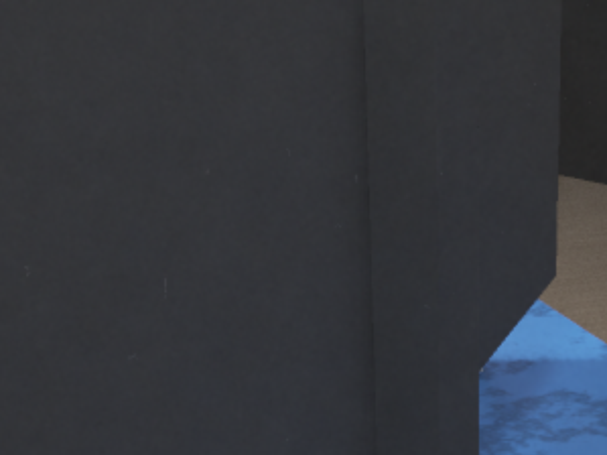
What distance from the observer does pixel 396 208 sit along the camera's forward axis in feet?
1.468

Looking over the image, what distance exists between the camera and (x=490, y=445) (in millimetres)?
710

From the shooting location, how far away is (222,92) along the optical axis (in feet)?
1.120

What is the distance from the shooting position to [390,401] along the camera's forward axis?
0.466 meters

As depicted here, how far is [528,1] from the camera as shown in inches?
26.23
